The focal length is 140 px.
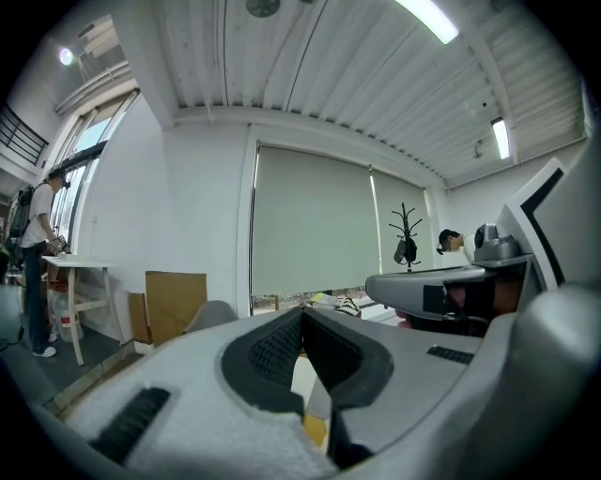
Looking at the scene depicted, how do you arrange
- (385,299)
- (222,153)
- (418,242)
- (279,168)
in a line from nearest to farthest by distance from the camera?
(385,299), (222,153), (279,168), (418,242)

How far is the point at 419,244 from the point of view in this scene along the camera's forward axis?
2256mm

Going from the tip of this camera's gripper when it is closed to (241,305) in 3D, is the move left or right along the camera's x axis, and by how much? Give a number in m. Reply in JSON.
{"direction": "left", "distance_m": 0.551}

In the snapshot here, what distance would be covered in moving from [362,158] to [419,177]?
1580mm

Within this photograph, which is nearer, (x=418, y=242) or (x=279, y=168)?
(x=279, y=168)

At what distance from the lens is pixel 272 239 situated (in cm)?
152.3

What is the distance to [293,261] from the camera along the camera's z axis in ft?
5.12

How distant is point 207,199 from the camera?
1.19m

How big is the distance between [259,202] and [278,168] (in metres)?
0.52

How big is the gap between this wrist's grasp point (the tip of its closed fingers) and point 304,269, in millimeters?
1500

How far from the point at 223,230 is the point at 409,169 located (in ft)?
10.53

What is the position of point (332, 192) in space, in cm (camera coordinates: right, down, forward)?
(40.8, -64.4, 180.7)

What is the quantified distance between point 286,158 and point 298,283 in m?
1.55

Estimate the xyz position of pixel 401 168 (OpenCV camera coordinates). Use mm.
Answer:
(1853, -1363, 2164)

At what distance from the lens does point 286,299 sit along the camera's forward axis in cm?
151.3

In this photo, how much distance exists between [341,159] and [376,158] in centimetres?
63.9

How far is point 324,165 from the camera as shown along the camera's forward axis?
182.2 centimetres

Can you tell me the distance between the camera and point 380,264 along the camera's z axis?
1.91 meters

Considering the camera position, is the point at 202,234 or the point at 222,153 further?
the point at 222,153

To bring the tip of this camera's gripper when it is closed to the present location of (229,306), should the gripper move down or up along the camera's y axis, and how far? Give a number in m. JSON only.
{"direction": "down", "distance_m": 0.524}

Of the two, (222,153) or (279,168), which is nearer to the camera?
(222,153)

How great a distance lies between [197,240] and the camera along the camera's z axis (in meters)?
1.13

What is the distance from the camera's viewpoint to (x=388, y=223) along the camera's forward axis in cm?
203.9

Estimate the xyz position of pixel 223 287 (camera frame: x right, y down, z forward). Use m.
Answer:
(-0.702, 0.419, 1.149)

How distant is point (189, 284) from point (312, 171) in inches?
73.98

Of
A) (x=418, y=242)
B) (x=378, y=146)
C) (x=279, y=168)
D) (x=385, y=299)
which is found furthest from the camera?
(x=418, y=242)

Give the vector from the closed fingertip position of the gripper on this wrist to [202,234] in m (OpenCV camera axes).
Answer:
(-0.925, -0.110, 1.039)
